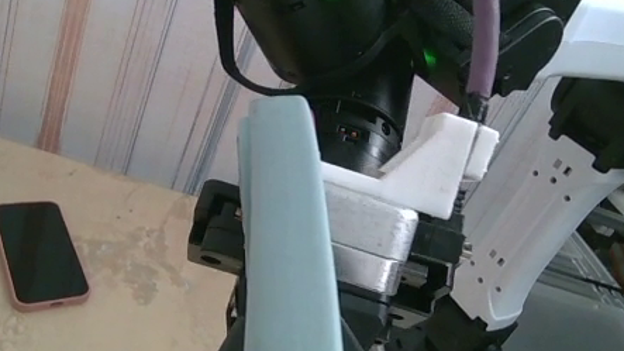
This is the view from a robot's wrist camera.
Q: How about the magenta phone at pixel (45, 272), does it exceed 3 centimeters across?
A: Yes
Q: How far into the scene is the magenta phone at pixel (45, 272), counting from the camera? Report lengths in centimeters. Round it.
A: 56 centimeters
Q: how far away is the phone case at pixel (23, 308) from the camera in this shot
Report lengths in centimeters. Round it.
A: 52 centimeters
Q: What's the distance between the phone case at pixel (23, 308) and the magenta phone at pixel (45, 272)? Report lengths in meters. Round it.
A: 0.05 meters
